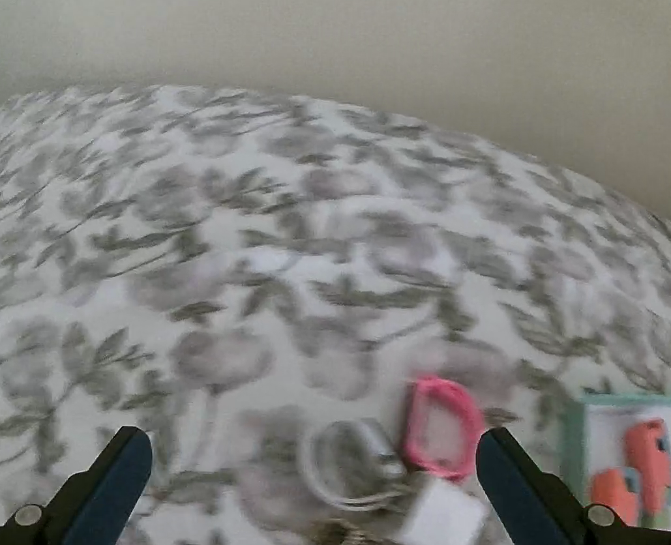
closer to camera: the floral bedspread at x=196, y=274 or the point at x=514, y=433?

point at x=514, y=433

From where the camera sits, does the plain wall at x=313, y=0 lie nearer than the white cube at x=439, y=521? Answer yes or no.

no

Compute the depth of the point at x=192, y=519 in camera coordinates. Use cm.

18.6

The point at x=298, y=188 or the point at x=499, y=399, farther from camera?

point at x=298, y=188

